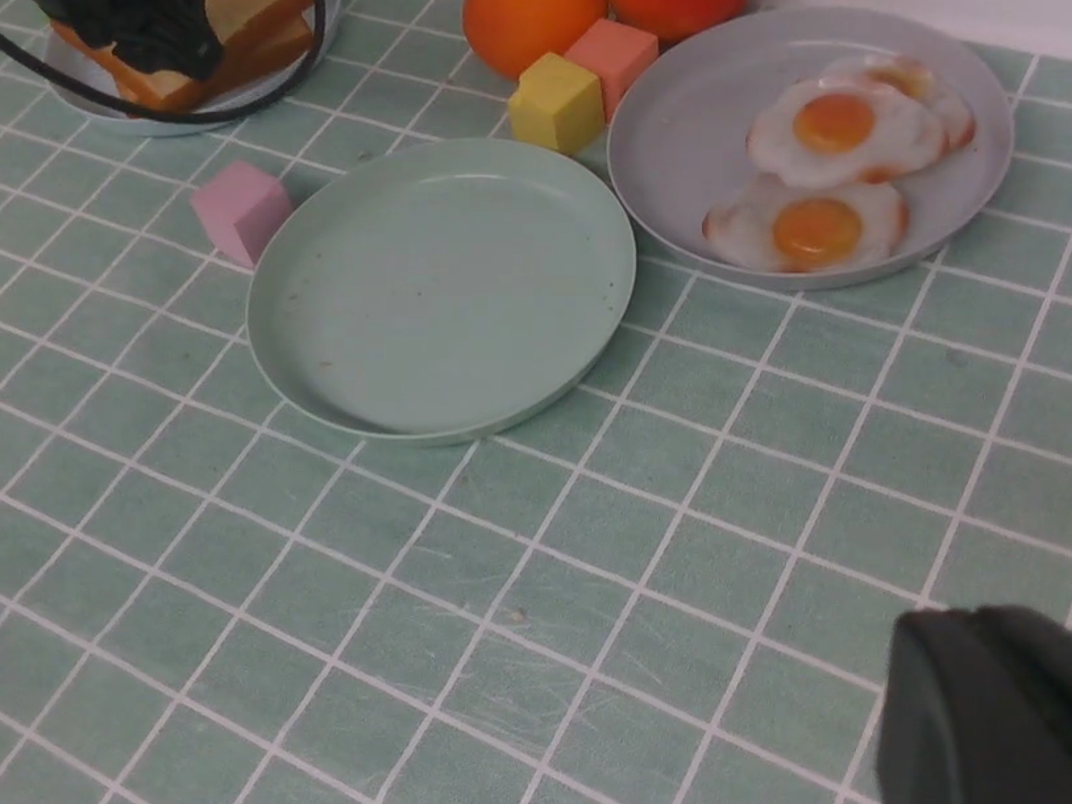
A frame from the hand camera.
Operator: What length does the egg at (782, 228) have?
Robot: 9.2 centimetres
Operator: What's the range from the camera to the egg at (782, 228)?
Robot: 56.5 centimetres
